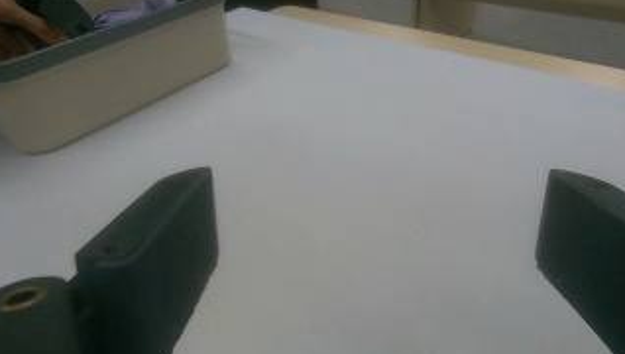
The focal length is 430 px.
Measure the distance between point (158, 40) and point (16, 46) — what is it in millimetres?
134

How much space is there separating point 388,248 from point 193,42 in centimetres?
32.5

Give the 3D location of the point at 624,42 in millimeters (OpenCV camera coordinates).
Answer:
(1107, -478, 1429)

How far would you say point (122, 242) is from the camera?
0.068m

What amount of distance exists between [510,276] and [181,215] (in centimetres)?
22.7

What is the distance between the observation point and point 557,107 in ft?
1.269

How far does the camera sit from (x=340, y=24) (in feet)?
2.166

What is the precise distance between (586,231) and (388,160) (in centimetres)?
26.9

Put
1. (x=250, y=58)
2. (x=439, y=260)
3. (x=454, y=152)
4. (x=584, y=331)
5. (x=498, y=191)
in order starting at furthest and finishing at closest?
(x=250, y=58)
(x=454, y=152)
(x=498, y=191)
(x=439, y=260)
(x=584, y=331)

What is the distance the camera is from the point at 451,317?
233 mm

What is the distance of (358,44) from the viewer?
543mm

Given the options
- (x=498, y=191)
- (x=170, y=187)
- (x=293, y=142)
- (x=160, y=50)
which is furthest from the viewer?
(x=160, y=50)

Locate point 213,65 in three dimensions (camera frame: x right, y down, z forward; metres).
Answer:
(-0.115, -0.130, 0.502)

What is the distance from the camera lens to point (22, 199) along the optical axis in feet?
1.173

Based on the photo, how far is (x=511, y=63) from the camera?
498mm

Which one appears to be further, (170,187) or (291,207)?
(291,207)

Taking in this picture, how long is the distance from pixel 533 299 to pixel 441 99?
0.235 metres

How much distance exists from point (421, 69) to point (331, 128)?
150mm

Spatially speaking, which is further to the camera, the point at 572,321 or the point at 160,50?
the point at 160,50

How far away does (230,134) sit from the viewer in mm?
403

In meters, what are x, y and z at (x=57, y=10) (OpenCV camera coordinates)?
(-0.239, -0.157, 0.409)

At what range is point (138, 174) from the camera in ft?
1.213

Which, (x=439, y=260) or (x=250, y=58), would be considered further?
(x=250, y=58)
